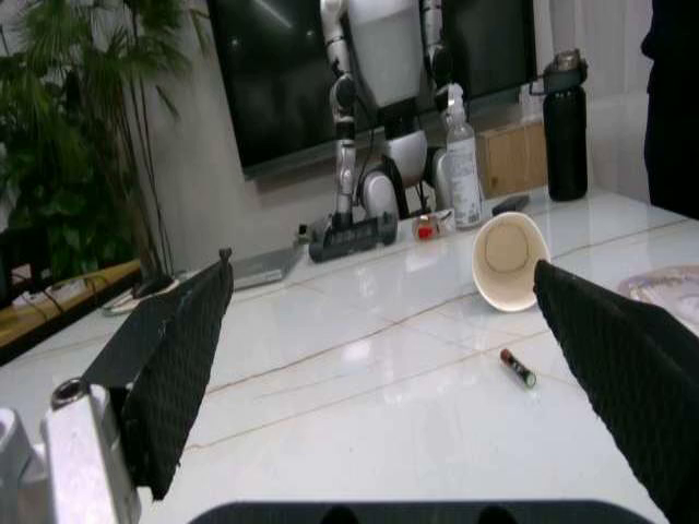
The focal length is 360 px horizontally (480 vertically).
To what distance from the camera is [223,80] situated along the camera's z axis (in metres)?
2.474

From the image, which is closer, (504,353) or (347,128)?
(504,353)

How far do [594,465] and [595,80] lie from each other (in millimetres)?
1867

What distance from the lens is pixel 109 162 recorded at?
2455 mm

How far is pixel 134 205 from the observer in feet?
8.497

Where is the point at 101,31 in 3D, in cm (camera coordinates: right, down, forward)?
(-171.5, -120.8, 242.8)

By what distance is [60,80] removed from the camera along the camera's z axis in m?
2.395

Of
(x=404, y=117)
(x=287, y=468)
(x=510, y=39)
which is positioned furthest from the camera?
(x=510, y=39)

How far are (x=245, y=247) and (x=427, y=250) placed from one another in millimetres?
2312

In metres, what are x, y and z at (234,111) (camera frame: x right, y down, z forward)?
(-0.799, -0.802, 2.498)

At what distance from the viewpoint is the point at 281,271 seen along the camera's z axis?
31.07 inches

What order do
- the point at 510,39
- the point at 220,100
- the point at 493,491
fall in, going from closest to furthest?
the point at 493,491, the point at 510,39, the point at 220,100

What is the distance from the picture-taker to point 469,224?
74.6 cm

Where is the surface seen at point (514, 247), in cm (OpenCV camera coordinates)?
(20.9, -1.4, 43.6)

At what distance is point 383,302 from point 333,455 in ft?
0.849

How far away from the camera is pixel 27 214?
2.187 metres

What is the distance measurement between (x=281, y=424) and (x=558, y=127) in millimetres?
696

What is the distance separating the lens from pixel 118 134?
8.095 feet

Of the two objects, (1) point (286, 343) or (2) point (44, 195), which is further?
(2) point (44, 195)

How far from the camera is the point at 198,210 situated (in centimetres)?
282.1

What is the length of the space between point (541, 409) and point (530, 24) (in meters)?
2.346

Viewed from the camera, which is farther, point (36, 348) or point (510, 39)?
point (510, 39)

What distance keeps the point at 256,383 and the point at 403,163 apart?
0.781 metres
